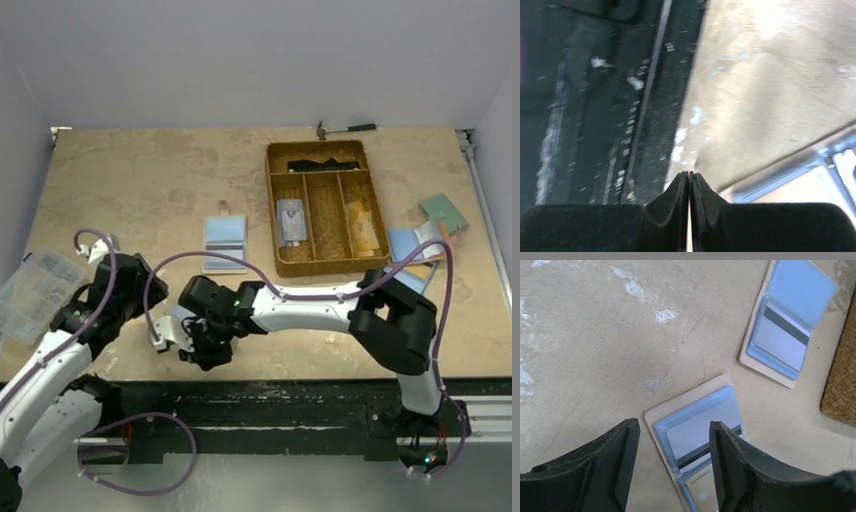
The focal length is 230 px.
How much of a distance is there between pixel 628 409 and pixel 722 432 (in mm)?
127

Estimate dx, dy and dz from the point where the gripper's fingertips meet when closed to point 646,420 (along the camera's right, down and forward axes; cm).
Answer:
(-3.2, 0.9, 7.5)

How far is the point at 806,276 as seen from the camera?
28.3cm

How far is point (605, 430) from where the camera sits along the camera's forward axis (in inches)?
8.29

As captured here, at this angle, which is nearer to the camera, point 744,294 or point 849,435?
point 744,294

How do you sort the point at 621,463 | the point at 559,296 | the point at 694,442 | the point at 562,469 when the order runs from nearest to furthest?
the point at 562,469 → the point at 621,463 → the point at 559,296 → the point at 694,442

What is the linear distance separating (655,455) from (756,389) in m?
0.147

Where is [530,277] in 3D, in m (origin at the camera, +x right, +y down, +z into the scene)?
(-0.122, -0.084, 0.172)

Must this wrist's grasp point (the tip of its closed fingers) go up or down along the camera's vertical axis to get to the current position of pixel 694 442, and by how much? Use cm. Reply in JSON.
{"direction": "down", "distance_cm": 3.6}

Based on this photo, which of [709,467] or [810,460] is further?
[810,460]

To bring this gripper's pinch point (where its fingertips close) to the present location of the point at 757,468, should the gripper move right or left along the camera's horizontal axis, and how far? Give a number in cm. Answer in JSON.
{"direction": "right", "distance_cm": 3.1}

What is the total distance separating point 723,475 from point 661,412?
0.131 m

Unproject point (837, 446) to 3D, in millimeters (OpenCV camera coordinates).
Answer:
(248, 101, 376)

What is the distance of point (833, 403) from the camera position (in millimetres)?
322

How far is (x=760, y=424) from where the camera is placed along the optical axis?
0.965 ft

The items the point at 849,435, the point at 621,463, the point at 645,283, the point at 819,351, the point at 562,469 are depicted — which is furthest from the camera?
the point at 849,435

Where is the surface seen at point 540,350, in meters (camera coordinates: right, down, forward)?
(-0.119, -0.029, 0.180)

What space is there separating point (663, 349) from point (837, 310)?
0.911 ft

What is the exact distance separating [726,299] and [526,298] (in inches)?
7.30

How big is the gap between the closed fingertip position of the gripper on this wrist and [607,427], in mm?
92

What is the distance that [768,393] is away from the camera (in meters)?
0.293

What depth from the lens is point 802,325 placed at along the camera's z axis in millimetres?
292

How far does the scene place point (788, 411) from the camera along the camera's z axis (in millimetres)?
313

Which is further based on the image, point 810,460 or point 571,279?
point 810,460

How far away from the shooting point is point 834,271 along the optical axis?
321 millimetres

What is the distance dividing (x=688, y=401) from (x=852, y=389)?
231mm

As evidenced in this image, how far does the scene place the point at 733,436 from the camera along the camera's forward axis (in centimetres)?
10.9
